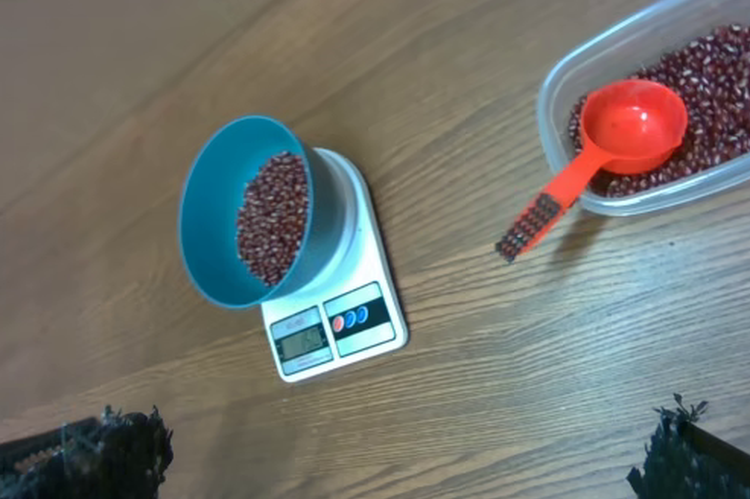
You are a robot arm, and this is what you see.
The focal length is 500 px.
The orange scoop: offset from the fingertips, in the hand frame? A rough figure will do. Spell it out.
right: fifteen centimetres / up: two centimetres / forward: twenty-eight centimetres

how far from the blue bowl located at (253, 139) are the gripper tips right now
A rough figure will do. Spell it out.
forty-two centimetres

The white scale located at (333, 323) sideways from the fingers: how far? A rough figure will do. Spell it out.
left: eight centimetres

